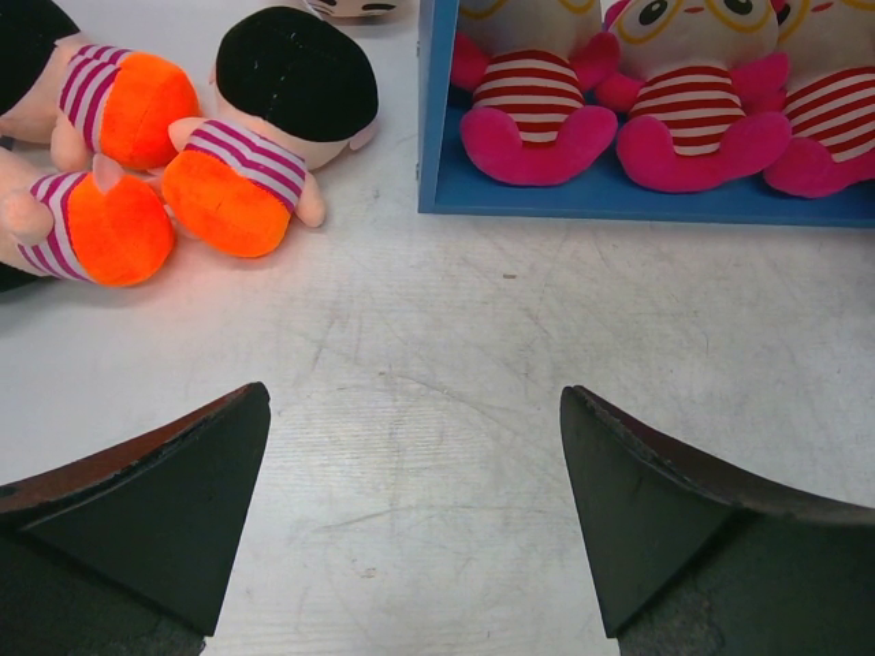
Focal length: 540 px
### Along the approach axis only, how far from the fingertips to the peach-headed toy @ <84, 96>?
Around 0.27 m forward.

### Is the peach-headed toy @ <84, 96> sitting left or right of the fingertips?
I'd say left.

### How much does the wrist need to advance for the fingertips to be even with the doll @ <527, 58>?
About 0.31 m along the axis.

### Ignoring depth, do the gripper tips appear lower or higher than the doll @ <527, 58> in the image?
The gripper tips are lower in the image.

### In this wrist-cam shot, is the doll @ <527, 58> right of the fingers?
yes

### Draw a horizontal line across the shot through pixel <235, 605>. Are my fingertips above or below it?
The fingertips appear above pixel <235, 605> in the shot.

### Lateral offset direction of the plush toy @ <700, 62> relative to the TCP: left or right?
Easy: right.

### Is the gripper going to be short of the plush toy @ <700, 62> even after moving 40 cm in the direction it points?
no

